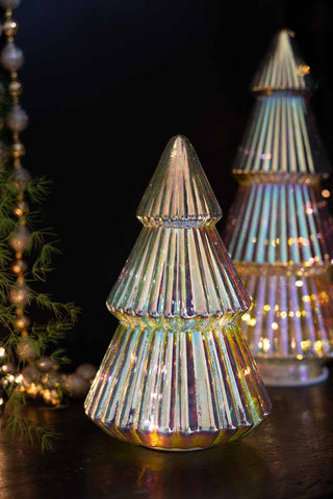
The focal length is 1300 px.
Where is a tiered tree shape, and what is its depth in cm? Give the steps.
Location: (179, 323)
Edge pixels: (176, 448), (179, 136)
Size in pixels = sqrt((179 - 176)**2 + (448 - 136)**2) = 312 px
Actual size ~ 20.0 cm
Distance from the camera = focal length * actual size / size in pixels = 1300 * 20.0 / 312 = 83.3 cm
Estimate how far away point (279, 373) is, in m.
1.005
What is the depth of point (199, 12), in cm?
103.9
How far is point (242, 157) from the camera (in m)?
1.001
